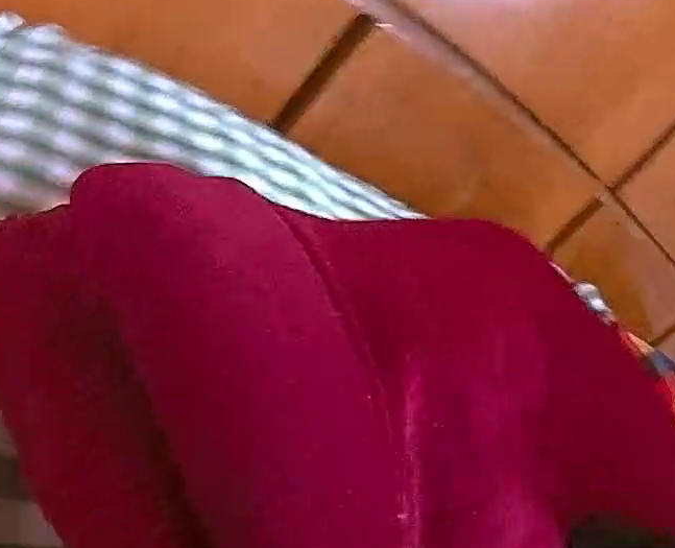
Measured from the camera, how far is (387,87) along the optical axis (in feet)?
1.906

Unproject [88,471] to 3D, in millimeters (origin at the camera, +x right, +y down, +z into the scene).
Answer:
(-42, 32, 99)

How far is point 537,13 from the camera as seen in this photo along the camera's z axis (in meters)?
0.567

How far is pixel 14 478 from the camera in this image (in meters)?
0.147

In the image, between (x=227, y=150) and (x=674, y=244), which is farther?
(x=674, y=244)

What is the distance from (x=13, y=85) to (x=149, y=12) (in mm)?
191

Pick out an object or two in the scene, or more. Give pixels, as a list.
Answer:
- dark red garment (288, 390)

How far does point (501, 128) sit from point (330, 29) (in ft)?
0.712

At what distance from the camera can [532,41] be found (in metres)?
0.586

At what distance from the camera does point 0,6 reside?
1.360ft

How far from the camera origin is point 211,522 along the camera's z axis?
9.4cm

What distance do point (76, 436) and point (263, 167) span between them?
1.097 feet

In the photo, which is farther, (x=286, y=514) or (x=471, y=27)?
(x=471, y=27)

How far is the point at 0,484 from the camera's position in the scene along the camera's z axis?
0.469 ft

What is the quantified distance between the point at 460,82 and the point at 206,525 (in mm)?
569

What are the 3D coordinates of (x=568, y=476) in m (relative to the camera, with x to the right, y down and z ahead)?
(0.065, 0.053, 0.167)

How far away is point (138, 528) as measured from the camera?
94 mm

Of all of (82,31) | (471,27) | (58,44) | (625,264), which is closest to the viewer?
(58,44)
